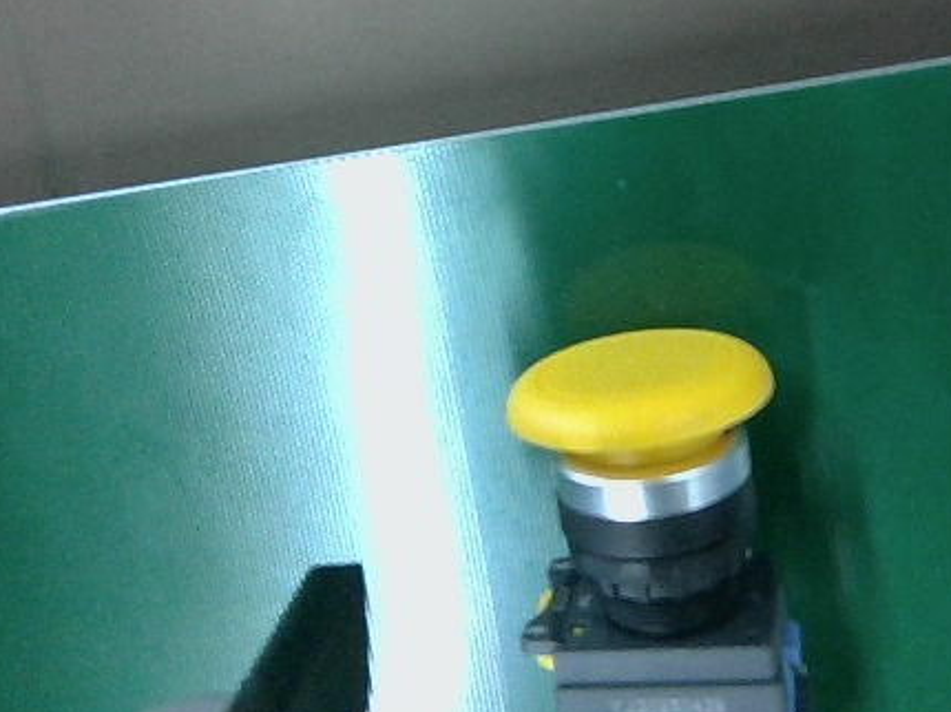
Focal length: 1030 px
How far away is the yellow cap from the hand's fingertips?
The distance separating the yellow cap from the fingertips is 0.034 m.

